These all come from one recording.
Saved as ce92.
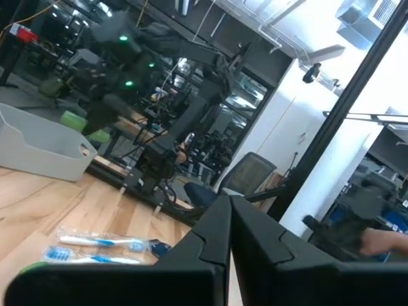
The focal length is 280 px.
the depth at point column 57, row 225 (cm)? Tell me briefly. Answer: 44.8 centimetres.
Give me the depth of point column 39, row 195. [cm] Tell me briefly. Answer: The depth is 49.7 centimetres.
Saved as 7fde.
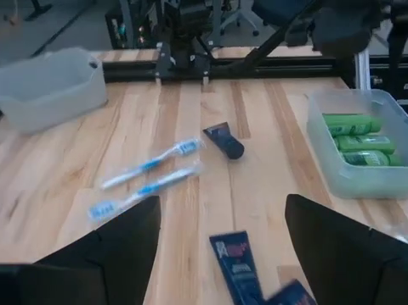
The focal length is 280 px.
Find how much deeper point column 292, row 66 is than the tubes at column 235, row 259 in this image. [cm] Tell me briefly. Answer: Around 34.4 centimetres, I think.
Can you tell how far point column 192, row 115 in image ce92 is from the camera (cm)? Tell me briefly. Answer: It's about 76.3 centimetres away.
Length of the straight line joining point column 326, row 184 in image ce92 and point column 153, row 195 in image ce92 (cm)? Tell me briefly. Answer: Close to 394.1 centimetres.
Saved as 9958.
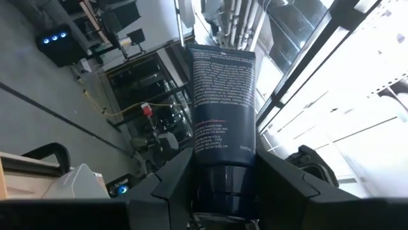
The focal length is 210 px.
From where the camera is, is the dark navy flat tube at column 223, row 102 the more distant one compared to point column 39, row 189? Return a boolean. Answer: False
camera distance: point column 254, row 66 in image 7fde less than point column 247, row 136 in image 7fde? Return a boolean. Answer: False
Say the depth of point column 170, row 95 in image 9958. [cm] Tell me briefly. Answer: Estimated at 511.1 centimetres.
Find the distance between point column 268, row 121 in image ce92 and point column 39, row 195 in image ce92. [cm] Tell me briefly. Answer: Straight line: 434.1 centimetres.
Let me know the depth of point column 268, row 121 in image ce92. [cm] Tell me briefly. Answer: It's about 457.3 centimetres away.
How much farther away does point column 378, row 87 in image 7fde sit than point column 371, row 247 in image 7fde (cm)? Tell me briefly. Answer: Approximately 58.5 centimetres.
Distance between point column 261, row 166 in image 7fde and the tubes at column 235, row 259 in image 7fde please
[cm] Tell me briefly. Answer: Around 16.6 centimetres.
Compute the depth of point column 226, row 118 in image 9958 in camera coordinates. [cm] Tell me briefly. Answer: Its depth is about 9.6 centimetres.
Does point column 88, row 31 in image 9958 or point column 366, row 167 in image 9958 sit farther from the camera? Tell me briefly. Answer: Point column 88, row 31 in image 9958 sits farther back.
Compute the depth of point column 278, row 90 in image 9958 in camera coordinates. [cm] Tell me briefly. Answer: That's 226.8 centimetres.
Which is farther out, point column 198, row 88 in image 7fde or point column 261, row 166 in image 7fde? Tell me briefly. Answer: Point column 198, row 88 in image 7fde, it's more distant.
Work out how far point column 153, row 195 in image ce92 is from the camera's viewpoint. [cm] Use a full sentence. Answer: The camera is 76.2 centimetres from point column 153, row 195 in image ce92.
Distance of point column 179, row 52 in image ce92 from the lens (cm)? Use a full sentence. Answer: The camera is 60.1 centimetres from point column 179, row 52 in image ce92.
